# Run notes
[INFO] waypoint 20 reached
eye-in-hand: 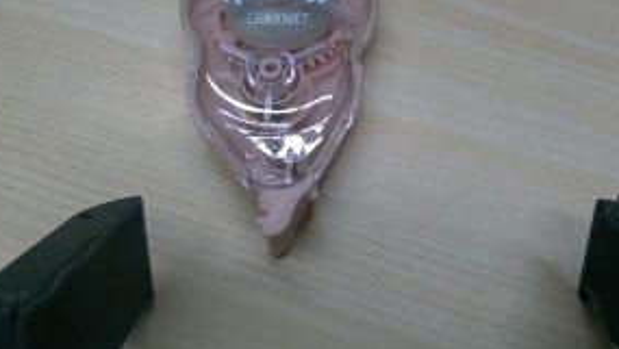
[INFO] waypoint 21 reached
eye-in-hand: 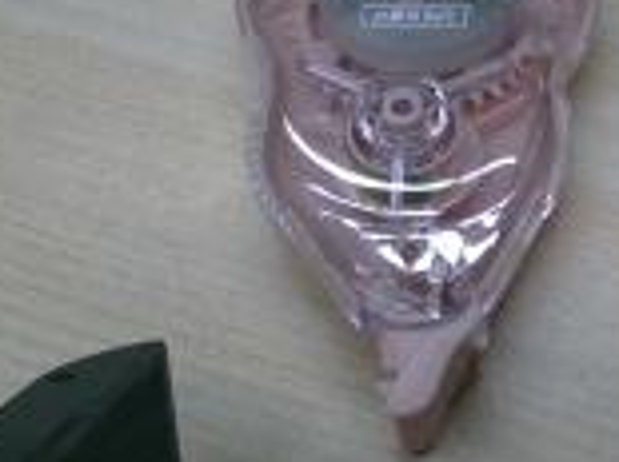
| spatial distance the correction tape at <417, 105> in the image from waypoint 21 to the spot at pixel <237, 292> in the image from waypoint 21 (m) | 0.034 |
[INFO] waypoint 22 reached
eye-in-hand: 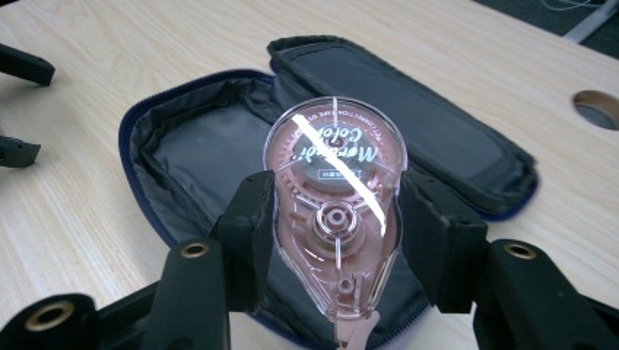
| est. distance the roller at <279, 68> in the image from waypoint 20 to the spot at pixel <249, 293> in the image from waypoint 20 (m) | 0.052 |
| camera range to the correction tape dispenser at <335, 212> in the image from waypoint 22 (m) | 0.095 |
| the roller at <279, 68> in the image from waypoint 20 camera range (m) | 0.112 |
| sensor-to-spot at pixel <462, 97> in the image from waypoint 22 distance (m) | 0.286 |
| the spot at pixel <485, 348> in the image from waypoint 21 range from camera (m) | 0.103 |
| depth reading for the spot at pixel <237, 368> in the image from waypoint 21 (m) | 0.114 |
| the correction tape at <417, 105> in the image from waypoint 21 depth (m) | 0.113 |
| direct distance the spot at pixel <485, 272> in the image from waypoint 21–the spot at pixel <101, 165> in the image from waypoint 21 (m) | 0.061 |
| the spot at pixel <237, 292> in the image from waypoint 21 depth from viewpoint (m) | 0.120 |
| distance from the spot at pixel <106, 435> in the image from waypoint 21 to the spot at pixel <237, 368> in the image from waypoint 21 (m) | 0.040 |
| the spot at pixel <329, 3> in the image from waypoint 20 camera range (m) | 0.120 |
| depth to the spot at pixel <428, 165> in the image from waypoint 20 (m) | 0.115 |
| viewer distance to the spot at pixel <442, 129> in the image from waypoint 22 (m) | 0.223 |
